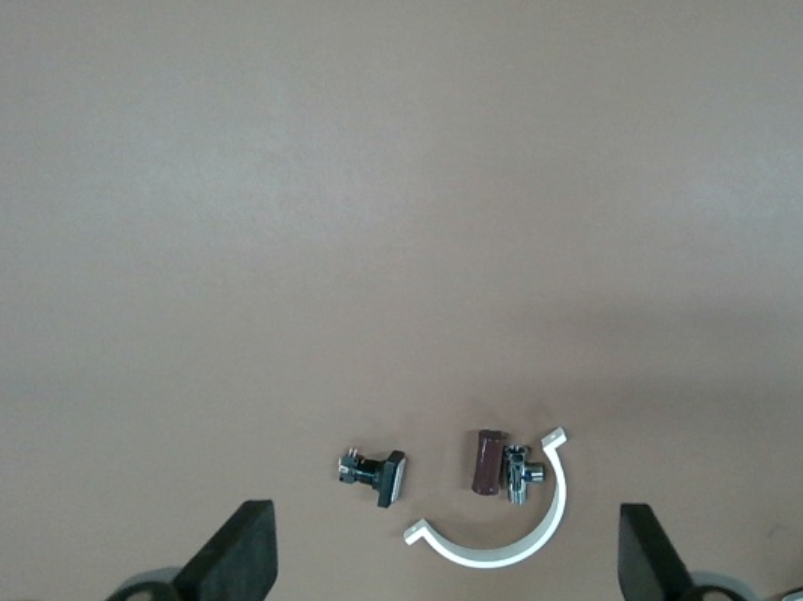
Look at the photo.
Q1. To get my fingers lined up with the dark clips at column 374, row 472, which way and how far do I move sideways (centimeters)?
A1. Left 10.1 cm

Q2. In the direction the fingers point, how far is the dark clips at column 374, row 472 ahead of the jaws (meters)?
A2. 0.416 m

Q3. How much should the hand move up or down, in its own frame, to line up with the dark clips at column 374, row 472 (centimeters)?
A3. Down 13.4 cm

